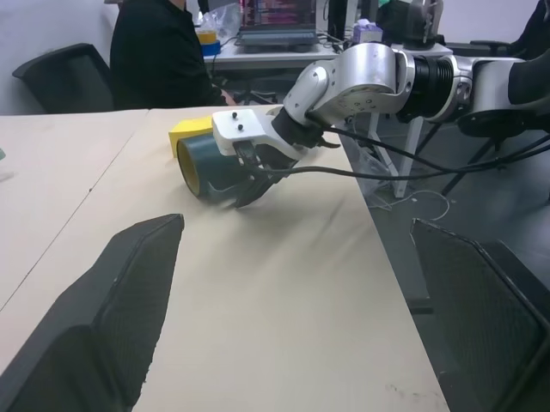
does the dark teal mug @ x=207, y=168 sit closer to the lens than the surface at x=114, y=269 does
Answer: No.
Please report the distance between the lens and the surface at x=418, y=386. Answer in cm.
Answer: 26.9 cm, roughly.
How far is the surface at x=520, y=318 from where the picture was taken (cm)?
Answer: Close to 6.1 cm.
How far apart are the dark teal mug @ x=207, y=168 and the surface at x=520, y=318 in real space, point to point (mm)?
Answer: I'd say 401 mm.
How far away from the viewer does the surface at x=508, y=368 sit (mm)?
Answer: The depth is 64 mm.
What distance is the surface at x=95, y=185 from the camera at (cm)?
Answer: It's about 54.5 cm away.
